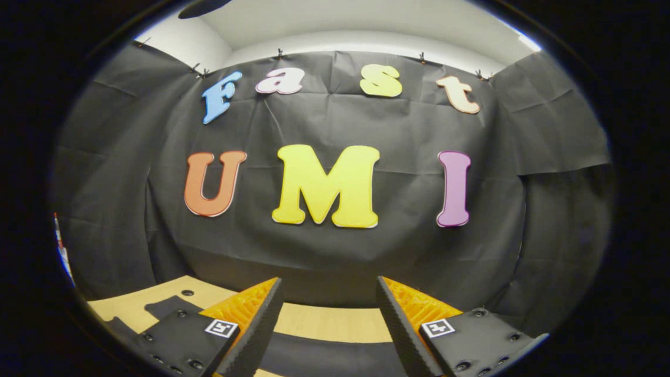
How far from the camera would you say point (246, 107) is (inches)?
31.3
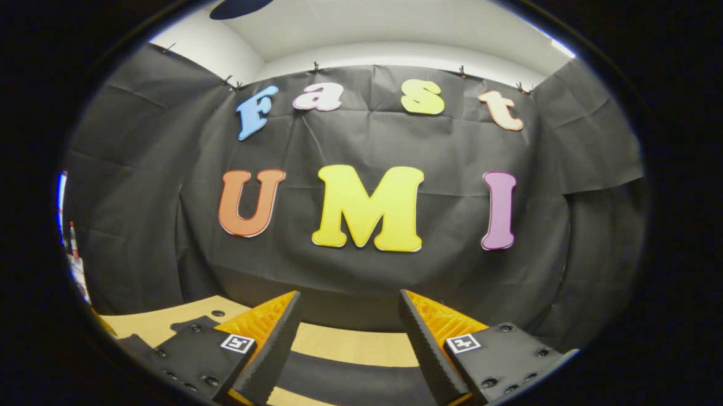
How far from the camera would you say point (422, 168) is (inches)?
27.8
